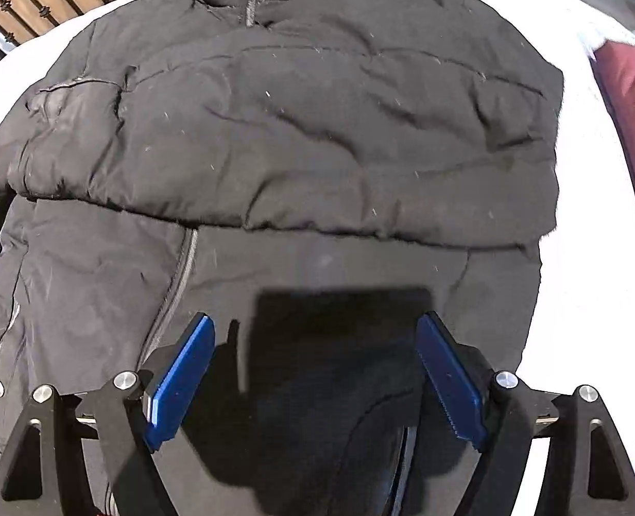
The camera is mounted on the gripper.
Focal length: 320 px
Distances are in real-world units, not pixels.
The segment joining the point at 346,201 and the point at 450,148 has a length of 6.7 centimetres.
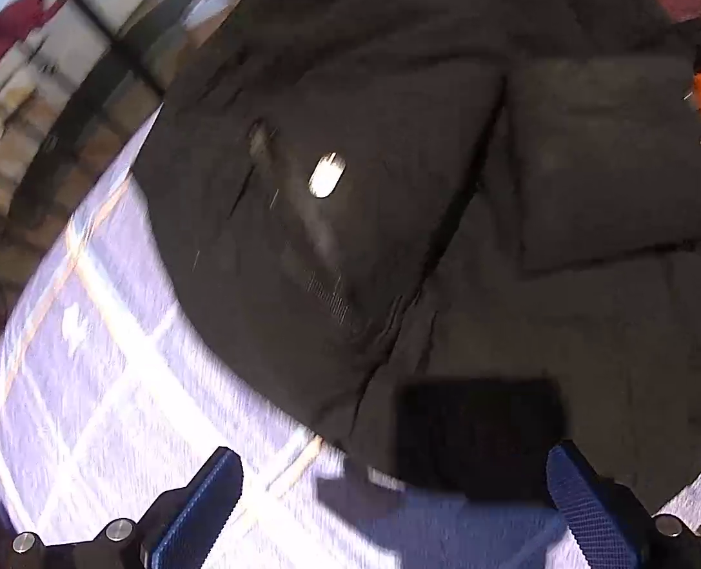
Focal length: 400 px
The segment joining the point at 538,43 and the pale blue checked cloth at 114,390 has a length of 48.1 centimetres.
